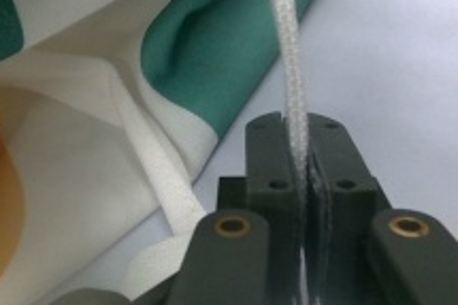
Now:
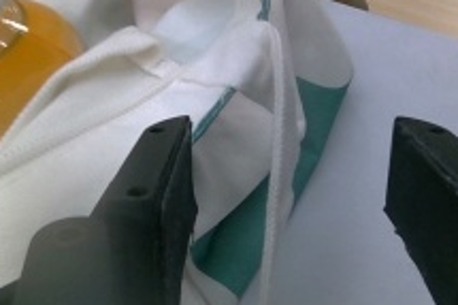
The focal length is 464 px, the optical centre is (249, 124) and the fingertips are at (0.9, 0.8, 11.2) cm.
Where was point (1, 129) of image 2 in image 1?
out of view
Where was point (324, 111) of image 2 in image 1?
out of view
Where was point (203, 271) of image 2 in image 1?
[164, 93]
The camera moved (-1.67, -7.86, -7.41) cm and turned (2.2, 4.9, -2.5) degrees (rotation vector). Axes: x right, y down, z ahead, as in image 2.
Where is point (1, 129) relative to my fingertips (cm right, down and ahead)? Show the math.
In image 1: out of view, so can't triangulate
Depth ≈ 16.2 cm
Right of the camera = (x - centre x) * depth / focal length = (1 - 249) * 16.2 / 464 = -8.7 cm
Down from the camera = (y - centre y) * depth / focal length = (129 - 124) * 16.2 / 464 = 0.2 cm
Offset = (right, down, depth) - fingertips = (-8.7, 0.2, 16.2) - (0.9, 0.8, 11.2) = (-9.6, -0.6, 5.0) cm
Is that point where the fingertips would close? no
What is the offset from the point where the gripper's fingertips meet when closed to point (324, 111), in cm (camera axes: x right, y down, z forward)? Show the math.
In image 1: out of view, so can't triangulate
Depth ≈ 26.3 cm
Right of the camera = (x - centre x) * depth / focal length = (324 - 249) * 26.3 / 464 = 4.3 cm
Down from the camera = (y - centre y) * depth / focal length = (111 - 124) * 26.3 / 464 = -0.7 cm
Offset = (right, down, depth) - fingertips = (4.3, -0.7, 26.3) - (0.9, 0.8, 11.2) = (3.4, -1.5, 15.1) cm
Is that point where the fingertips would close? no
